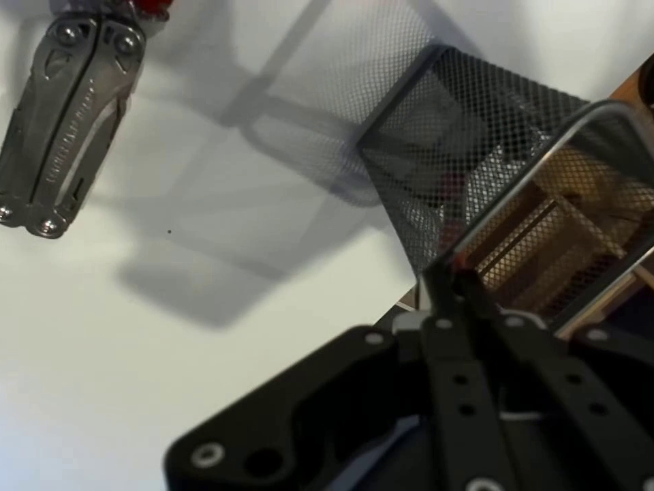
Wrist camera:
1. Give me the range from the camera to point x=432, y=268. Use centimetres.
16.3 centimetres
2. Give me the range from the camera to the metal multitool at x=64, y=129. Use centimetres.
19.8 centimetres
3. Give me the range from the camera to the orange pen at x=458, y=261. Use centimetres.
16.5 centimetres
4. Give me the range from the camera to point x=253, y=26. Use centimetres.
21.2 centimetres
